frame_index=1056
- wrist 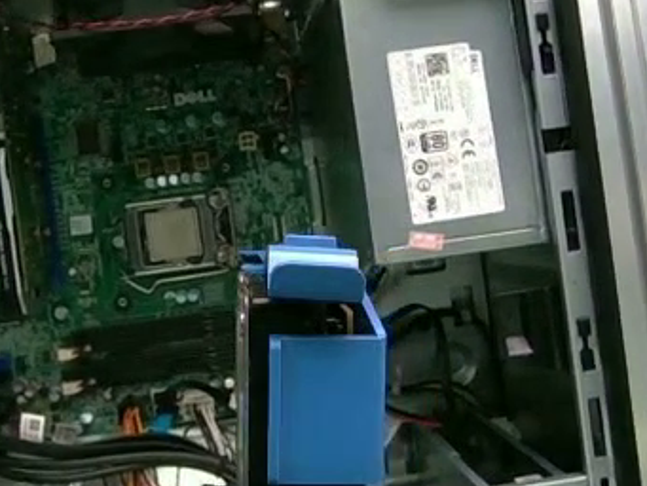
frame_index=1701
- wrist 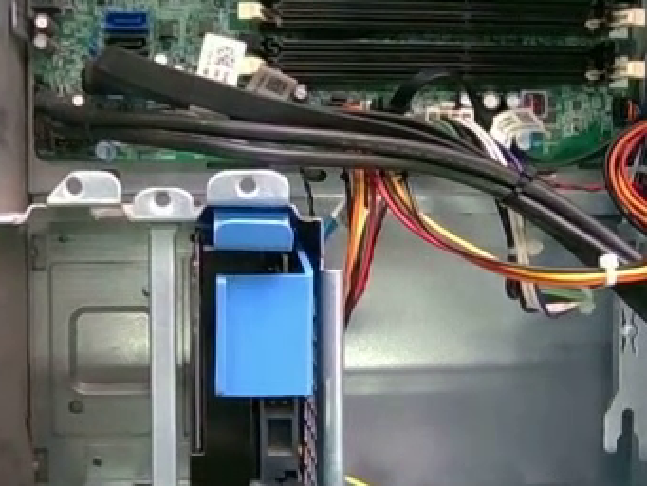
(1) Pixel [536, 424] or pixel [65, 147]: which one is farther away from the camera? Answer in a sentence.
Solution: In terms of distance to the camera, between pixel [536, 424] and pixel [65, 147] the larger belongs to pixel [536, 424].
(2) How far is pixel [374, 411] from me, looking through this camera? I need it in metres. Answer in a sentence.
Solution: Looking through the camera, pixel [374, 411] is about 0.327 meters away.
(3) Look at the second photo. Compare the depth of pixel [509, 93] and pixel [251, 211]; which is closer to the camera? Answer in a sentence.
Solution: Of the two, pixel [509, 93] and pixel [251, 211], the one nearest the camera is pixel [251, 211].
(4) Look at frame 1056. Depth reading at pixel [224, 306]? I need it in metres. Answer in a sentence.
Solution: As far as I can tell, pixel [224, 306] is 0.467 meters from the camera.
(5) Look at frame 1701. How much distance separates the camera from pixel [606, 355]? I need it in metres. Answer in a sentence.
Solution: Pixel [606, 355] appears at a camera distance of 0.343 meters.
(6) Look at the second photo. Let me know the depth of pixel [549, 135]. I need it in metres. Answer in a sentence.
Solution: Pixel [549, 135] sits 0.317 meters from the camera.
